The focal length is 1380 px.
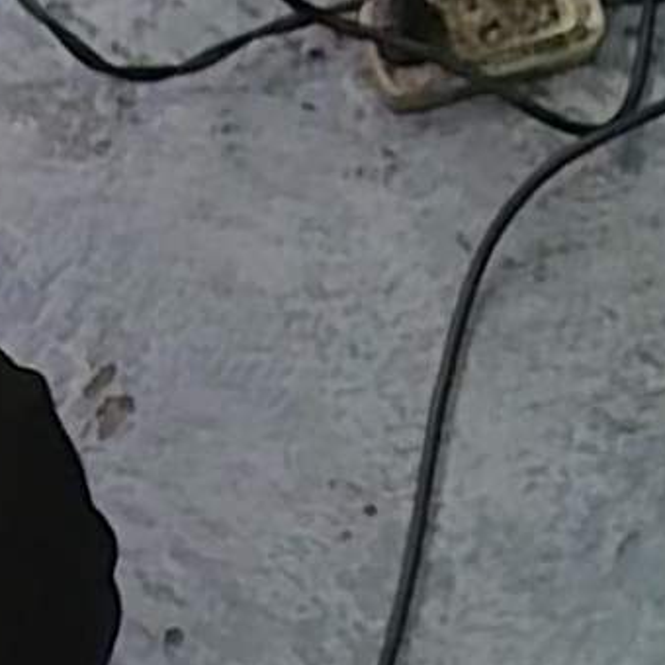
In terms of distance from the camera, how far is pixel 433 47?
2.205 feet

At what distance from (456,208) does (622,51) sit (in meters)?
0.12

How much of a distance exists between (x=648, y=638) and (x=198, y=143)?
1.069 feet

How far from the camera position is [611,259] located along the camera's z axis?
0.67 m

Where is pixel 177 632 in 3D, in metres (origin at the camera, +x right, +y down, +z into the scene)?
(-0.070, 0.136, 0.615)

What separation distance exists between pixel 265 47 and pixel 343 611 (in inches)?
11.23

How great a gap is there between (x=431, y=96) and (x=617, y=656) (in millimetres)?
282

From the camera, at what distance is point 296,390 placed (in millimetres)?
658

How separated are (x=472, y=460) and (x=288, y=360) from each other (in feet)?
0.33

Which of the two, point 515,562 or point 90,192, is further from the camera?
point 90,192

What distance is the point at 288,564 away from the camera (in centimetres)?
62.8

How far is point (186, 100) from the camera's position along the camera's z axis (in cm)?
70.5

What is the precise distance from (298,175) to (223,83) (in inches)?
2.55

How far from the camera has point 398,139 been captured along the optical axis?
0.70m

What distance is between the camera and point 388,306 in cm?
67.4

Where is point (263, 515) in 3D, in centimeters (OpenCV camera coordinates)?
(-3.2, 8.5, 63.4)

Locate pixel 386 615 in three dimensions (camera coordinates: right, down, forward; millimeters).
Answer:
(24, 128, 614)

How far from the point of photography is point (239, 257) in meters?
0.68

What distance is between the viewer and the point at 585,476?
639 mm
